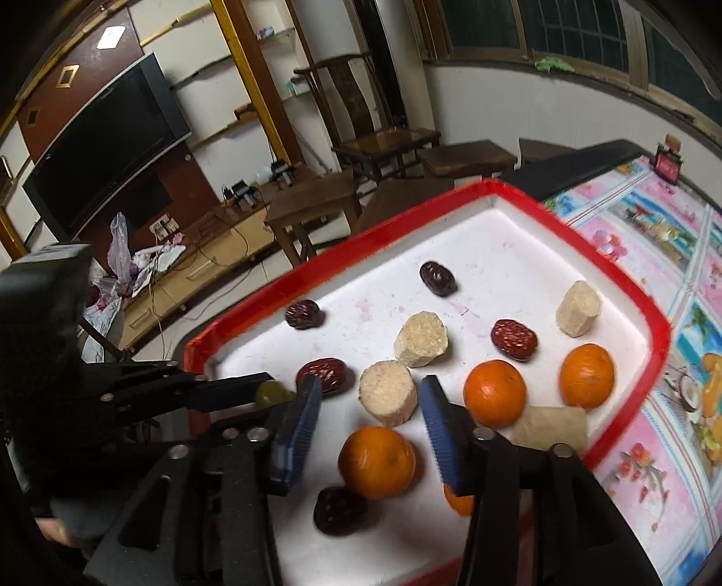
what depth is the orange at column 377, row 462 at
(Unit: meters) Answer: I'd say 0.106 meters.
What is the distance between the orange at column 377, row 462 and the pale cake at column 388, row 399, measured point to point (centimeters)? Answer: Roughly 3.4 centimeters in a straight line.
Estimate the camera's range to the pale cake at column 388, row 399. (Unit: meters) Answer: Estimated at 0.131 meters.
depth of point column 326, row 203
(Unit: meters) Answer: That's 0.955 meters.
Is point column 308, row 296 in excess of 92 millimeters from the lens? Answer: yes
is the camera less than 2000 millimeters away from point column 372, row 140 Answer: yes
